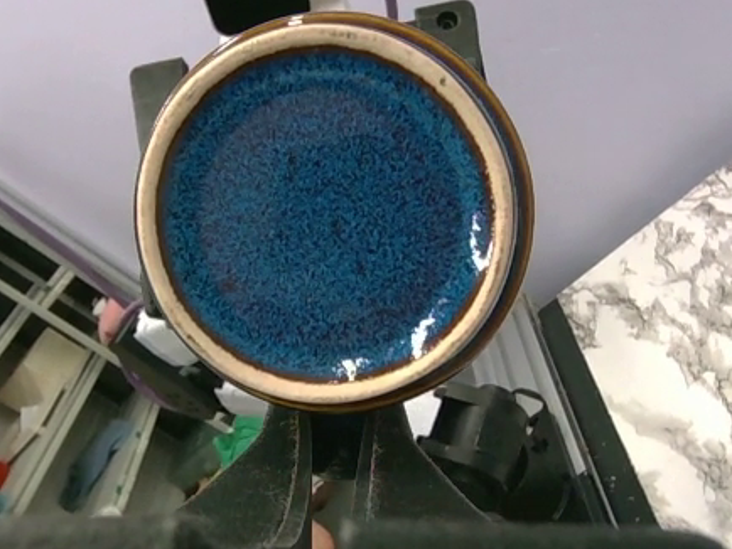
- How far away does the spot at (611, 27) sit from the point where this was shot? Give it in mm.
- It's roughly 648 mm from the lens.
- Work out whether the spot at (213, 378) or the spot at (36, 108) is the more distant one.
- The spot at (36, 108), it's more distant.
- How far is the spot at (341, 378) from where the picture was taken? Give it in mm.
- I'd say 96 mm.
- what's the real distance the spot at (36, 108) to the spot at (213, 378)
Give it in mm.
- approx 342 mm
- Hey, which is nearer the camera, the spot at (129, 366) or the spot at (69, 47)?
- Going with the spot at (129, 366).
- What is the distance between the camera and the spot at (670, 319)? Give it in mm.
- About 607 mm.
